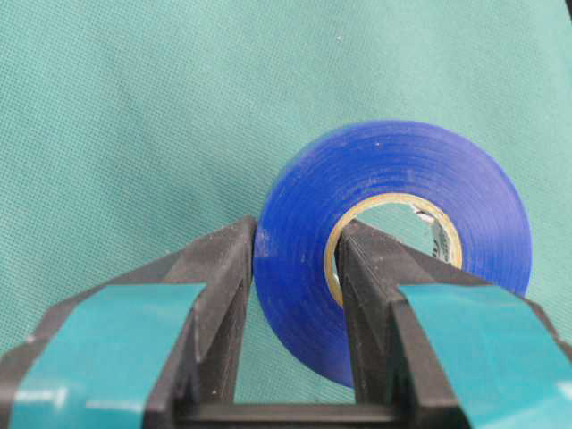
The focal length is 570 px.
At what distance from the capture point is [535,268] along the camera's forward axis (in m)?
0.229

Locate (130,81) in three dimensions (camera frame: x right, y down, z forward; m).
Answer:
(-0.055, -0.049, 0.216)

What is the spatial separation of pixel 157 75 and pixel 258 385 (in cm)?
12.5

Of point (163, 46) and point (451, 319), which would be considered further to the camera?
point (163, 46)

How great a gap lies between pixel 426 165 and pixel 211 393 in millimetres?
74

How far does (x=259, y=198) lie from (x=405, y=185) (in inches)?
3.46

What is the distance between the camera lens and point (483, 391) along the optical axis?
0.228ft

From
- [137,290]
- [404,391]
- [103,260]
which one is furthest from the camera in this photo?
[103,260]

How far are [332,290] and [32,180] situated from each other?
13.0 centimetres

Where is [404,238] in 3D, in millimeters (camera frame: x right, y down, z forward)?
(51, 11, 224)

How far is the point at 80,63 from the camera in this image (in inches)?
8.45

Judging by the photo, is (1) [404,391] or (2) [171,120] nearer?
(1) [404,391]

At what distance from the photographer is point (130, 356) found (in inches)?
3.12

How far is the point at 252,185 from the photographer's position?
22.0 centimetres

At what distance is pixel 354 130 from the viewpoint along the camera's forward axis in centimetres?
14.0

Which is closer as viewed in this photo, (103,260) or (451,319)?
(451,319)

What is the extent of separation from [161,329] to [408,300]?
4.0cm

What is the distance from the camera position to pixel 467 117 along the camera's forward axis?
0.747 feet

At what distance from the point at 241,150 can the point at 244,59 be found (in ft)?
0.116

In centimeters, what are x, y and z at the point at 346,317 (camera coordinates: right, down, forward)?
(1.7, 2.6, 14.0)

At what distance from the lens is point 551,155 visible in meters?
0.231

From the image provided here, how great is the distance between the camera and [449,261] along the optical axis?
0.469ft

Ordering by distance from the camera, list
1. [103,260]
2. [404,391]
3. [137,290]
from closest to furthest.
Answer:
[404,391] → [137,290] → [103,260]
